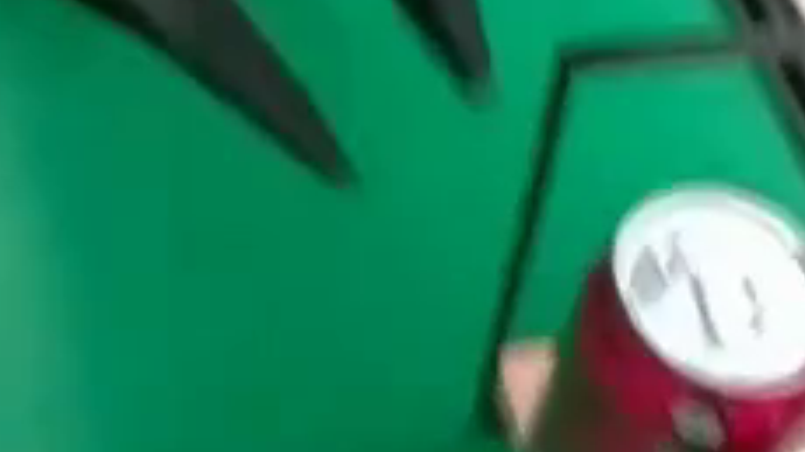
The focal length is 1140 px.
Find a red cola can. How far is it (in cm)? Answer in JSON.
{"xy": [705, 338], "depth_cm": 25.7}
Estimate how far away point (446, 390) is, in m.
0.431
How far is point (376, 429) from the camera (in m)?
0.416
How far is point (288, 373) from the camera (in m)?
0.423
